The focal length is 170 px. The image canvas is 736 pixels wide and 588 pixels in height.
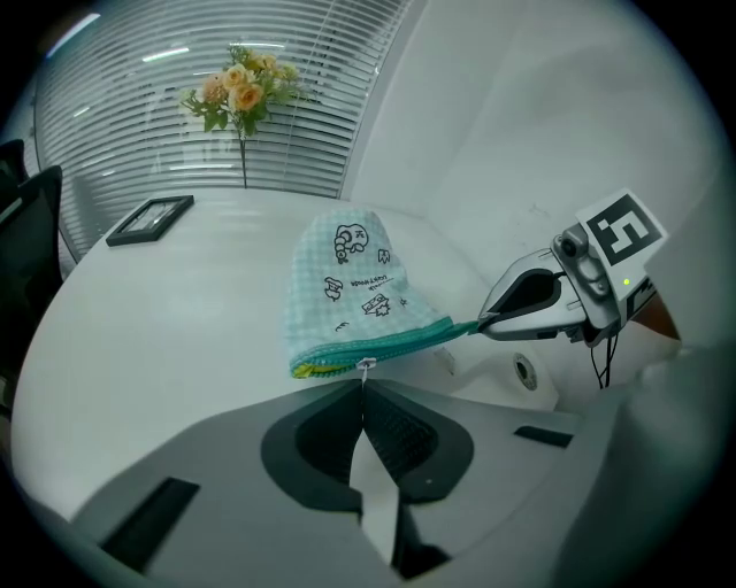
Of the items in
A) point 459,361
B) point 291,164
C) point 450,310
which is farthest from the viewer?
point 291,164

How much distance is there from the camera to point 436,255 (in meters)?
0.390

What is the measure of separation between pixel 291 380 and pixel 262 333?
54 millimetres

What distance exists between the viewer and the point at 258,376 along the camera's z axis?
124 mm

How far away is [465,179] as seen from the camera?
1.466 ft

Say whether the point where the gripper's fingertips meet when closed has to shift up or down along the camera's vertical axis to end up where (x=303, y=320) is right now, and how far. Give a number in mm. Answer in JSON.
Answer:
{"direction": "up", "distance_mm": 32}

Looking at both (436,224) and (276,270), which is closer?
(276,270)

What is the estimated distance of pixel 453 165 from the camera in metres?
0.475

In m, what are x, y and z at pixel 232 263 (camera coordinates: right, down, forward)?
(-0.178, -0.043, 0.196)

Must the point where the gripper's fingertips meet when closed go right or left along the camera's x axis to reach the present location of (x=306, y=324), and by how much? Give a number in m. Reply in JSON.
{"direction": "left", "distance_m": 0.060}

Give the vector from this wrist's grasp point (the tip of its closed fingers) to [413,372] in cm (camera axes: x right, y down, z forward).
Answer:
(4.1, 2.7, 5.9)

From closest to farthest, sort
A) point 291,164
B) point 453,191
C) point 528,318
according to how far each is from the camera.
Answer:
point 528,318
point 291,164
point 453,191

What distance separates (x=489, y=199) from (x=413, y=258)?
32.1cm

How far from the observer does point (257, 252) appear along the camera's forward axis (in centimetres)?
22.4

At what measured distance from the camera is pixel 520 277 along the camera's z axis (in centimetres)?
15.8

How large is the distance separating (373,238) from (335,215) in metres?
0.048

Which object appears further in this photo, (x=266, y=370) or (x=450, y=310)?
(x=450, y=310)

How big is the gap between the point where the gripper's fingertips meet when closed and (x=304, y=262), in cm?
11.9

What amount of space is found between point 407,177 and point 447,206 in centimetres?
16.9

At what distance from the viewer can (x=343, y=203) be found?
1.544 ft

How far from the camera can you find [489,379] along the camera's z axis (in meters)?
0.186

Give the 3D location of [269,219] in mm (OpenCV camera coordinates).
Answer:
(-188, -147, 294)

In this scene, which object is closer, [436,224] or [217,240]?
[217,240]

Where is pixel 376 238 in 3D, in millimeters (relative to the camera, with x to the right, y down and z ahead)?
(11, -65, 188)

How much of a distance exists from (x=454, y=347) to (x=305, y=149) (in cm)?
54.8

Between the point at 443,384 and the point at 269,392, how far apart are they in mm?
169

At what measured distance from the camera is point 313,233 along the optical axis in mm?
169
